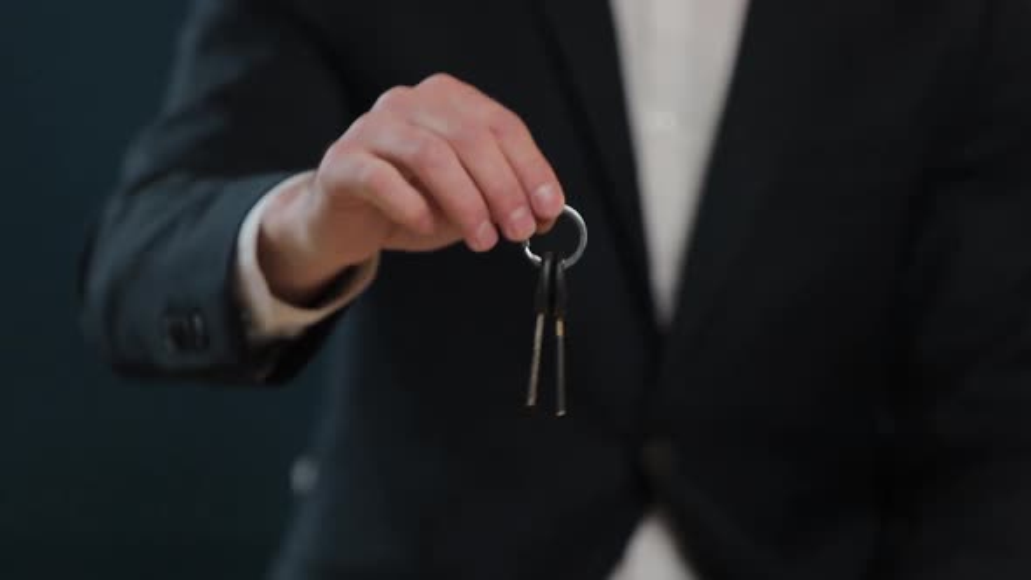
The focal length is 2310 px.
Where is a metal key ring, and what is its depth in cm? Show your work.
Location: (579, 245)
Edge pixels: (533, 264), (586, 226)
Size in pixels = sqrt((586 - 533)^2 + (264 - 226)^2) = 65 px
Physical size ≈ 2.8 cm
Depth = focal length * physical size / size in pixels = 2310 * 2.8 / 65 = 99.5 cm
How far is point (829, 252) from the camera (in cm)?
129.9
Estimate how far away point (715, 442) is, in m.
1.306
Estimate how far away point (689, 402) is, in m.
1.287
